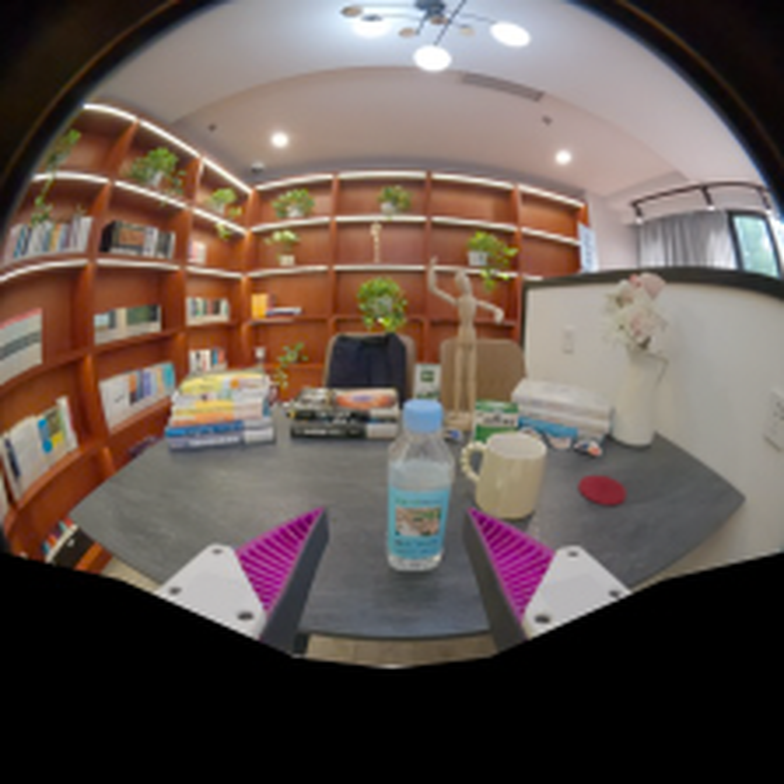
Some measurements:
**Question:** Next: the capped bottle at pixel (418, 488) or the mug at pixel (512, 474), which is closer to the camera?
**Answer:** the capped bottle

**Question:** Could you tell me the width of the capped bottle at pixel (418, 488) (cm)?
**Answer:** approx. 5 centimetres

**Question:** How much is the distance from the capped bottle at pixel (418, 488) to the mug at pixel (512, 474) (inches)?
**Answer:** approx. 6 inches

